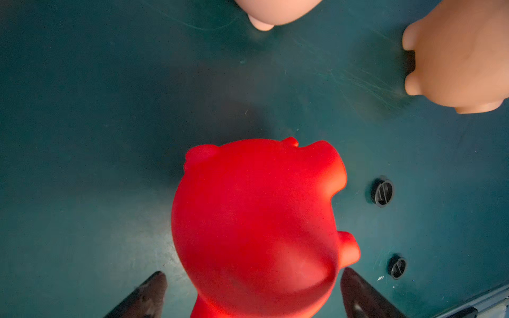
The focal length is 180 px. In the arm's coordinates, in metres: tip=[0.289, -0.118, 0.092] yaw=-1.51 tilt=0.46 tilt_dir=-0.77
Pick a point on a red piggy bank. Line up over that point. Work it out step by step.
Red piggy bank: at (264, 252)
Where the gripper would land: (223, 207)
Error right in the picture ≈ -0.001 m
Error up in the picture ≈ 0.018 m, ignoring height (the point only appears below the landing spot because of the viewpoint)
Picture right, in the arm's axes = (cos(yaw), sin(yaw)) = (cos(-1.51), sin(-1.51)) = (0.061, -0.998)
Picture up, in the arm's axes = (-sin(yaw), cos(yaw)) = (0.998, 0.061)
Move = error right · picture right + error up · picture up = -0.001 · (0.061, -0.998) + 0.018 · (0.998, 0.061) = (0.018, 0.002) m
New position = tip + move = (0.289, -0.118) + (0.018, 0.002) = (0.307, -0.116) m
Length of the move = √(0.018² + 0.002²) = 0.018 m
Lined up before the move (within 0.02 m)? 0.018 < 0.02, so yes
